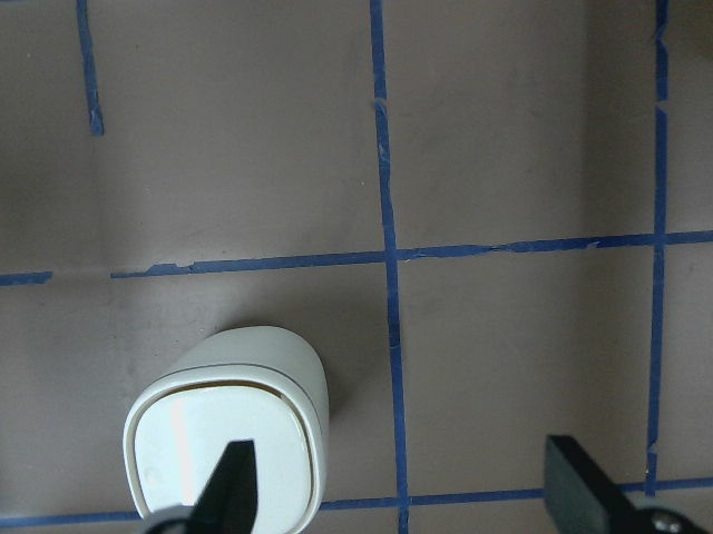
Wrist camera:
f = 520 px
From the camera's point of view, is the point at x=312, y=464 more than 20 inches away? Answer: no
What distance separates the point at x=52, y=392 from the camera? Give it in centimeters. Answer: 48.0 centimeters
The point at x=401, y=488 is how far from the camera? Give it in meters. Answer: 0.493 meters
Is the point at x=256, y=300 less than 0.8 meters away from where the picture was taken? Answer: yes
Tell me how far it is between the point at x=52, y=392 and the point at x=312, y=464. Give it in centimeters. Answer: 28.7 centimeters
